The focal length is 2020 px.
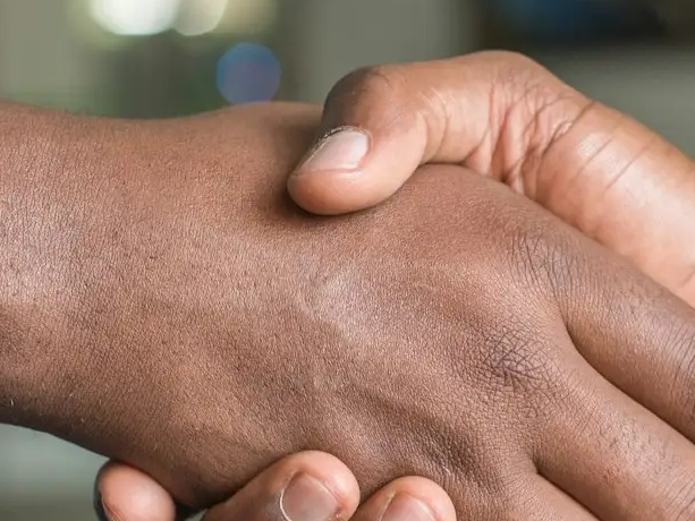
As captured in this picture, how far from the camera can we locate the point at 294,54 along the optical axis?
494 centimetres

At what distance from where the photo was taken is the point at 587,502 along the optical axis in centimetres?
117

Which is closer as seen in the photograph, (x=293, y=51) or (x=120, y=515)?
(x=120, y=515)

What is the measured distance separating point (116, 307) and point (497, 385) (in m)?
0.22

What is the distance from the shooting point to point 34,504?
11.1 feet

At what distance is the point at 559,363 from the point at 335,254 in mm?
144

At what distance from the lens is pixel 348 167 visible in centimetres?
110

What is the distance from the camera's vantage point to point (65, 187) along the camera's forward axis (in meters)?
1.07

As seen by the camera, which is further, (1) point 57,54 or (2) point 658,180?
(1) point 57,54

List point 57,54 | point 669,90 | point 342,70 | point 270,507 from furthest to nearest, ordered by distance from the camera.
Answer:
point 57,54, point 342,70, point 669,90, point 270,507

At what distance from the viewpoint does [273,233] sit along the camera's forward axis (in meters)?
1.11

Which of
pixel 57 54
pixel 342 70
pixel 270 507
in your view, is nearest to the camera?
pixel 270 507

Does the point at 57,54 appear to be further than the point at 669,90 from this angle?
Yes

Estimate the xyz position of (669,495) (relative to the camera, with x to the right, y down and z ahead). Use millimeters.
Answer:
(186, 136, 1167)

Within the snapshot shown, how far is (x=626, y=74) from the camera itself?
13.4ft

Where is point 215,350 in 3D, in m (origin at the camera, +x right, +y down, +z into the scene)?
(-0.07, 0.05, 1.11)

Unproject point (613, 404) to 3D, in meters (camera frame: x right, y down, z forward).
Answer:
(0.15, 0.08, 1.16)

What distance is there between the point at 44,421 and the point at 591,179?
0.39 m

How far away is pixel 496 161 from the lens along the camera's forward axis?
4.15 feet

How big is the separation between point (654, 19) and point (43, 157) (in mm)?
3091

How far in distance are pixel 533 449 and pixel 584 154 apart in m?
0.21

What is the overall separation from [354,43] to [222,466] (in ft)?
12.0

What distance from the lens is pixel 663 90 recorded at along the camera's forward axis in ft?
13.2
